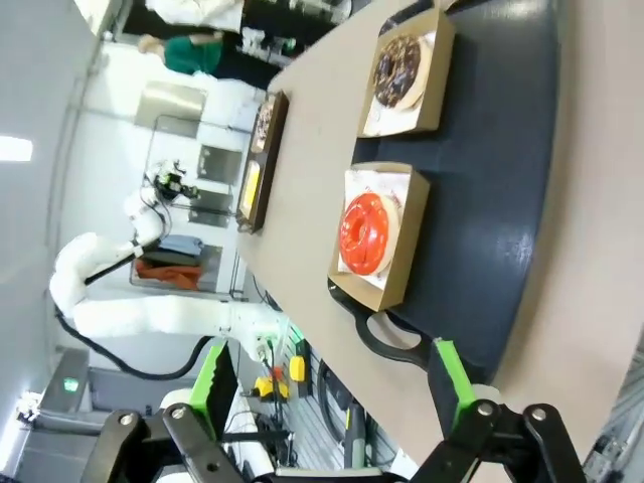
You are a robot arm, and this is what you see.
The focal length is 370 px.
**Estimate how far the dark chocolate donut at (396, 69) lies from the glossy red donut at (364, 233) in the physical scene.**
7.4 inches.

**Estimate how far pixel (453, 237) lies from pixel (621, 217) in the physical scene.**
6.1 inches.

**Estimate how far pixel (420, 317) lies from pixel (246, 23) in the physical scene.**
105.7 inches.

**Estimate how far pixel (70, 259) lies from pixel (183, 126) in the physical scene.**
136.3 inches.

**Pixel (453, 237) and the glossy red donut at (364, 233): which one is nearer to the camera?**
Pixel (453, 237).

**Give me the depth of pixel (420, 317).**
13.4 inches.

